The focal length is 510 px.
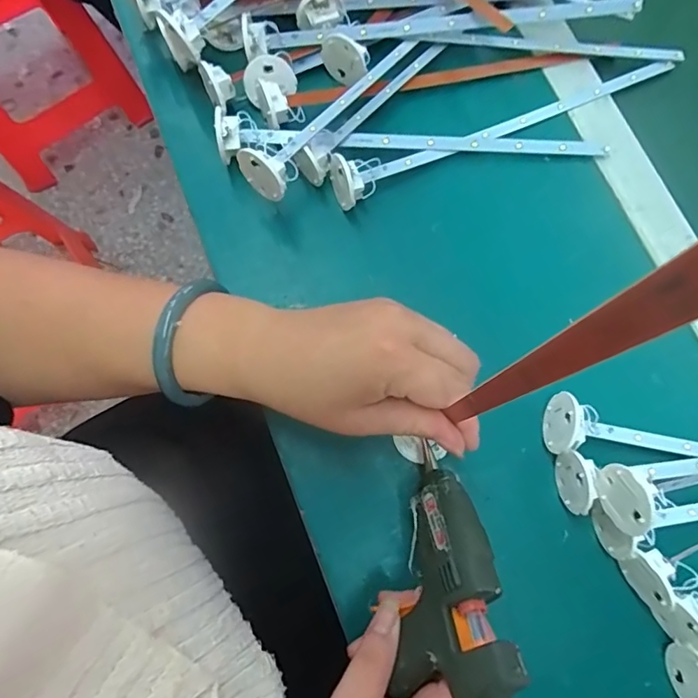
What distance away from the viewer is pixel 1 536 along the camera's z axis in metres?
0.180

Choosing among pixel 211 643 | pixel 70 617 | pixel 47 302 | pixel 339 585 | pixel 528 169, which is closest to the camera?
pixel 70 617

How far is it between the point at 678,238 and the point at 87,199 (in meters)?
1.198

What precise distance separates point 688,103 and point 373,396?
0.373 metres

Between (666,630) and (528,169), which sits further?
(528,169)

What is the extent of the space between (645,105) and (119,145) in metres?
1.159

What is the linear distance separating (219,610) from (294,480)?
0.367ft

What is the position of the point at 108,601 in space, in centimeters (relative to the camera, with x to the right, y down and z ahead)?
(-9.2, 9.7, 19.5)

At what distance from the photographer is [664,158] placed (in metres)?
0.390

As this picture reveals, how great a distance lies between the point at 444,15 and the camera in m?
0.389

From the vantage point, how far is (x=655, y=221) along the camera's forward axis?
0.374 meters

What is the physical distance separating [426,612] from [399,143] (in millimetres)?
313

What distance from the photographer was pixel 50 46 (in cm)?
128.4

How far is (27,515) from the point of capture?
0.189 metres

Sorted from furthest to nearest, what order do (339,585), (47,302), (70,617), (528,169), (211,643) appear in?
(528,169), (339,585), (47,302), (211,643), (70,617)

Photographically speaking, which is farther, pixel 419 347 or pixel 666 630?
pixel 666 630

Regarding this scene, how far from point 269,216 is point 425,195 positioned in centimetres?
12.0

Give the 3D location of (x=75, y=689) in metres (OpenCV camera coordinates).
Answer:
(-0.096, 0.119, 0.177)

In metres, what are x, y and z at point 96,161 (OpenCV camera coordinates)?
(-0.596, -0.443, 1.198)

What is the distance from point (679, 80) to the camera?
406 mm

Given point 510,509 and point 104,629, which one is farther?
point 510,509

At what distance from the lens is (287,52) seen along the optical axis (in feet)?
1.295

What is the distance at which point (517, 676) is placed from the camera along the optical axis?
221 millimetres
